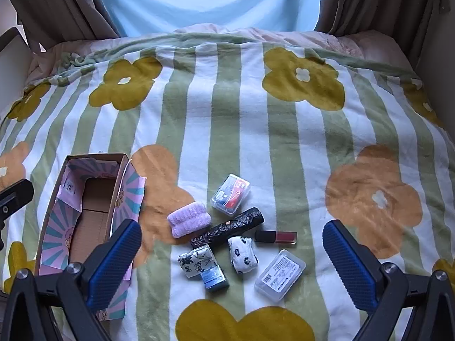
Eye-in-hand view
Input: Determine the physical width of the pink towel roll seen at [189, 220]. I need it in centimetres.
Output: approximately 5.2 centimeters
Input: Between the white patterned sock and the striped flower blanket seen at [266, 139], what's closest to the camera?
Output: the white patterned sock
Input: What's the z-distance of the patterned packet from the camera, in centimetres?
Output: approximately 35.0 centimeters
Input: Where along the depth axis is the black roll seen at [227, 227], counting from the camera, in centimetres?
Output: approximately 39.3 centimeters
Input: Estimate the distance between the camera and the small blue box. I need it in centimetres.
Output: approximately 33.3 centimeters
